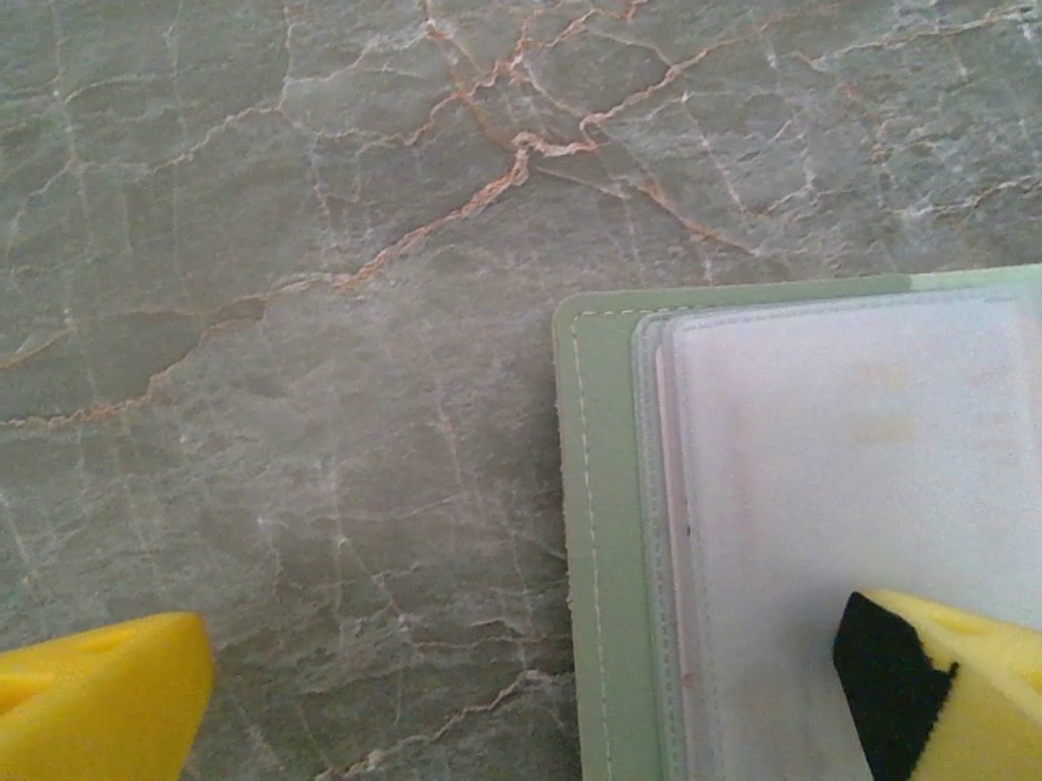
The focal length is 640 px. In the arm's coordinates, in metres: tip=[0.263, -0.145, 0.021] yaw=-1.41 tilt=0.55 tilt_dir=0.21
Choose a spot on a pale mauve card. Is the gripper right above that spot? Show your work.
Pale mauve card: pixel (831, 472)
Going straight down, the gripper lands at: (524, 608)
Gap right in the image ≈ 0.046 m
Gap up in the image ≈ 0.022 m
Image right, in the arm's axes = (cos(yaw), sin(yaw)) = (cos(-1.41), sin(-1.41)) = (0.160, -0.987)
Image up, in the arm's axes = (-sin(yaw), cos(yaw)) = (0.987, 0.160)
Move = gap right × image right + gap up × image up = 0.046 × (0.160, -0.987) + 0.022 × (0.987, 0.160) = (0.029, -0.042) m
Target = tip + move = (0.263, -0.145) + (0.029, -0.042) = (0.292, -0.187) m
Length of the move = √(0.029² + (-0.042)²) = 0.051 m
Lined up (within 0.02 m)? 0.051 ≥ 0.02, so no
